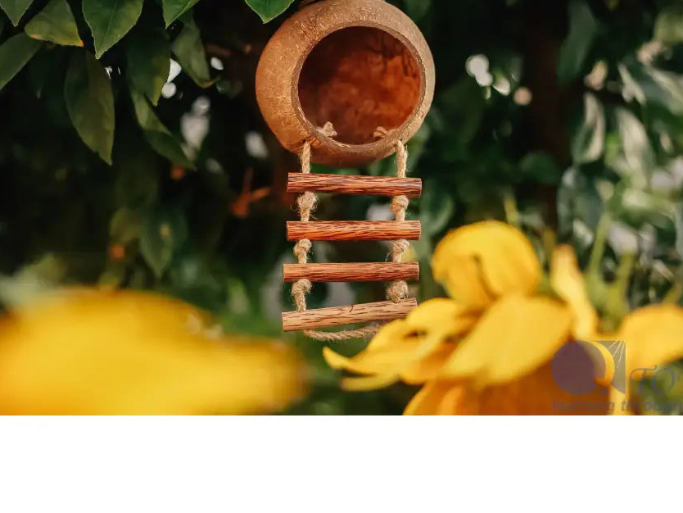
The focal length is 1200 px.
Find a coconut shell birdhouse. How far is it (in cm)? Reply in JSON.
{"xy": [347, 124], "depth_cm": 87.5}
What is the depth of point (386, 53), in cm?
86.8
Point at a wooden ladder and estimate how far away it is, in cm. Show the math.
Position in the image: (350, 235)
Endpoints: (341, 324), (362, 176)
Size in the image = √((362 − 341)² + (324 − 176)²) = 149 px
Physical size ≈ 9.9 cm
Depth = focal length × physical size / size in the image = 1200 × 9.9 / 149 = 79.7 cm
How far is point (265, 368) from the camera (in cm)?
98.4
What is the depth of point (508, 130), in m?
1.026
